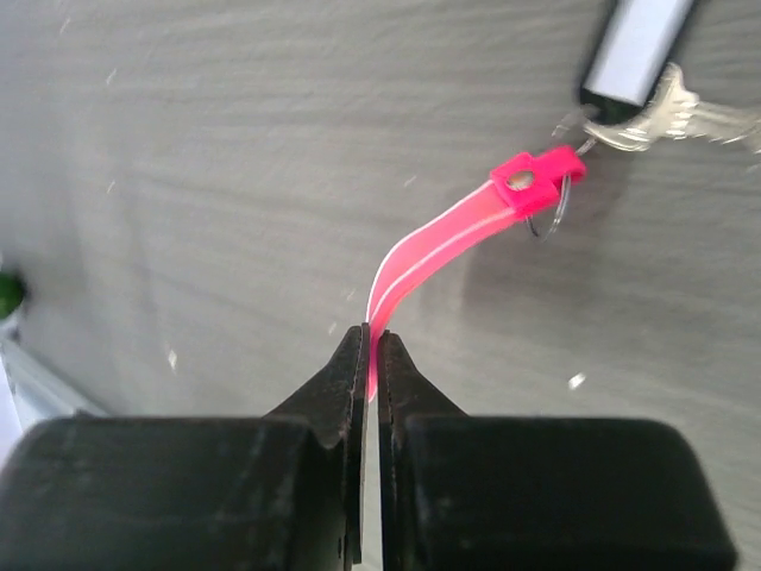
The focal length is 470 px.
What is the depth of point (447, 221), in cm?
13.5
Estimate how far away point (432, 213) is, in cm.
17.8
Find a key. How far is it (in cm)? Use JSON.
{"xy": [678, 115], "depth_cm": 12.6}
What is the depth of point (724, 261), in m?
0.13
